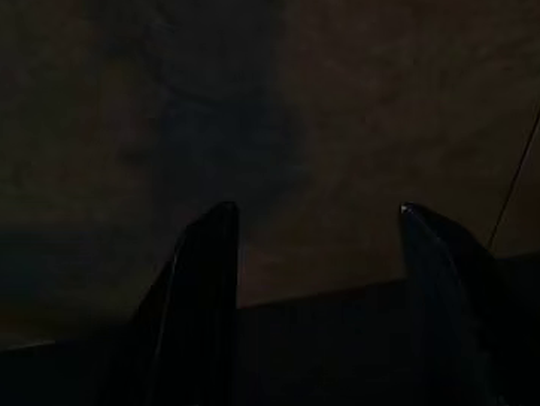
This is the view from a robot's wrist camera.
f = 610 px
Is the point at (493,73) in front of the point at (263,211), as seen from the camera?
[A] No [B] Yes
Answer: [B] Yes
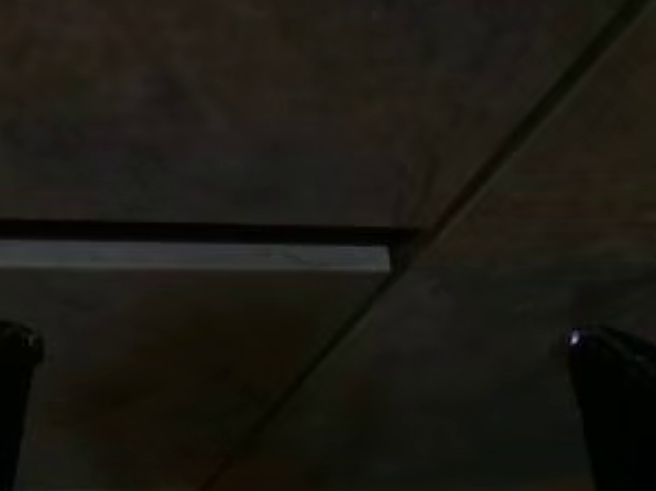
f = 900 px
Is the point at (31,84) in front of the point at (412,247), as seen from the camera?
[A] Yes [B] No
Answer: [A] Yes
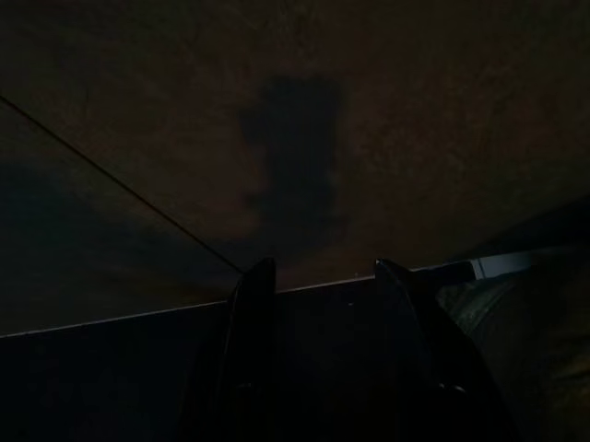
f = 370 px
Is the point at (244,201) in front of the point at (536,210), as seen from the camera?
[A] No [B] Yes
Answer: [B] Yes
